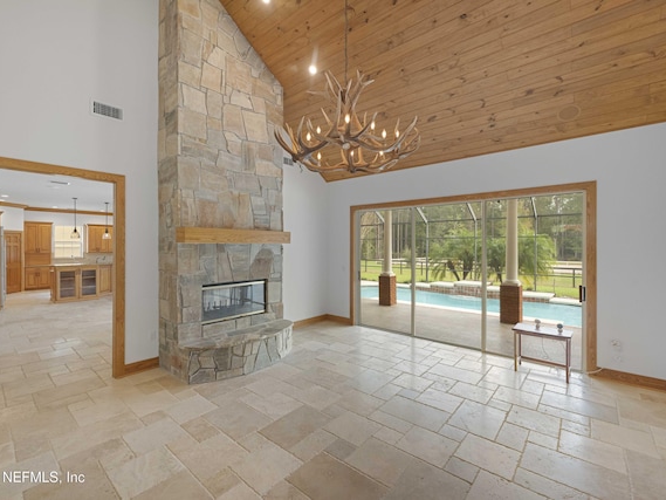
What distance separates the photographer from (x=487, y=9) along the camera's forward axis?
295 cm

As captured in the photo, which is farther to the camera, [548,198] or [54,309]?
[54,309]

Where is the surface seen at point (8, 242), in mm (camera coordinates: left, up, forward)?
(9680, 210, 9286)

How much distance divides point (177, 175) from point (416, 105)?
10.2ft

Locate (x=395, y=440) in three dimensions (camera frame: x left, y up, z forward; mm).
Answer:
(-492, -1524, 2521)

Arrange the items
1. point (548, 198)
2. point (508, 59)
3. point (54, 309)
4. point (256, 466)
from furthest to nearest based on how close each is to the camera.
1. point (54, 309)
2. point (548, 198)
3. point (508, 59)
4. point (256, 466)

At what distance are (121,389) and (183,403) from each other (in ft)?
2.83

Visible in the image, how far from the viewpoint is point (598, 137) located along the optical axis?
3713 mm

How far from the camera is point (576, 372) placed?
12.8 feet

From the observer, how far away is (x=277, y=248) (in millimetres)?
4831

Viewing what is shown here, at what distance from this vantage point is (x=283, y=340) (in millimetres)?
4344

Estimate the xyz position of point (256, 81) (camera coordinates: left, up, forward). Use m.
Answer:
(1.10, 2.43, 4.53)

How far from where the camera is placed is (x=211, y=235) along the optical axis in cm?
375

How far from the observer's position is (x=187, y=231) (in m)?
3.55

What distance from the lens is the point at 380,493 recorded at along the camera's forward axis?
1.98 m

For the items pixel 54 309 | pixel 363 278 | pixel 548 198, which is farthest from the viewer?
pixel 54 309

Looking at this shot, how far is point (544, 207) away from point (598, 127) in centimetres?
116

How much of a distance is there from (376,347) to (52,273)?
8808 millimetres

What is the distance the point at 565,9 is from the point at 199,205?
4136 millimetres

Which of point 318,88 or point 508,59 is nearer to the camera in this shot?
point 508,59

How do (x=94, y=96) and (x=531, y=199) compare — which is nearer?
(x=94, y=96)

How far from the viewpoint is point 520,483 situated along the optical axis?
2.07 metres

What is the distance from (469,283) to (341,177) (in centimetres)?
303
